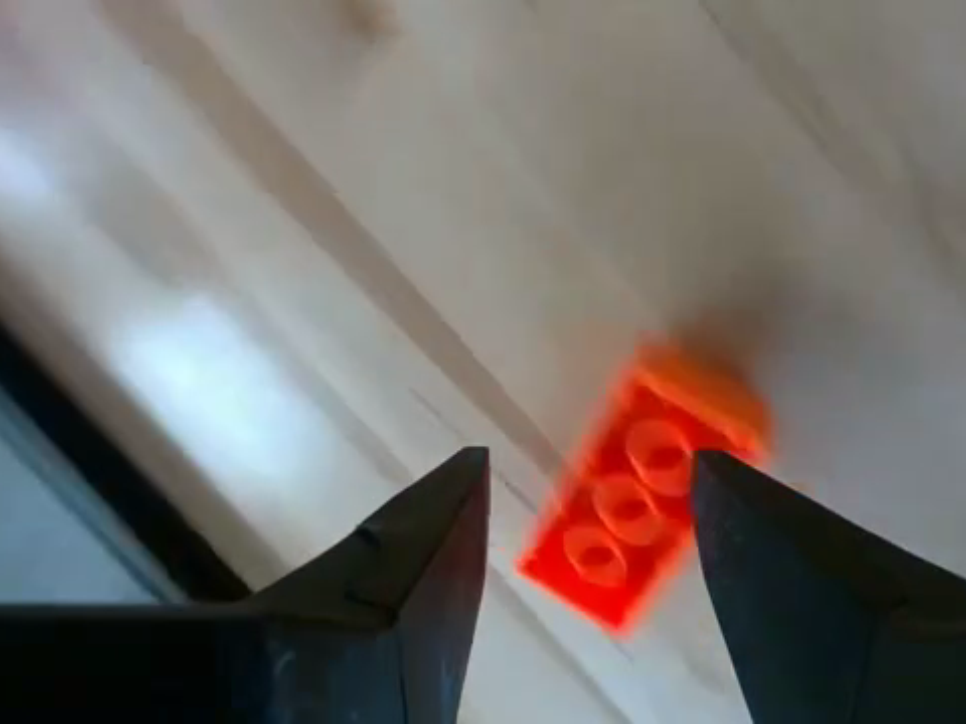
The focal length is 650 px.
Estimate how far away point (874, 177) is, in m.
0.120
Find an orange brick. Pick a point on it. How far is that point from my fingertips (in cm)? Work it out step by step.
Where the fingertips would meet: at (602, 482), depth ≈ 11.0 cm
Orange brick: at (642, 489), depth ≈ 13.5 cm
Ahead = object depth - fingertip depth = 13.5 - 11.0 = 2.5 cm
Right of the fingertips ≈ 1.1 cm
Down from the fingertips ≈ 0.6 cm
Total distance = √(ahead² + right² + down²) = √(2.5² + 1.1² + 0.6²) = 2.8 cm
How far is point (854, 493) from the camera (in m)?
0.145
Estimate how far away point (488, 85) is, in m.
0.137
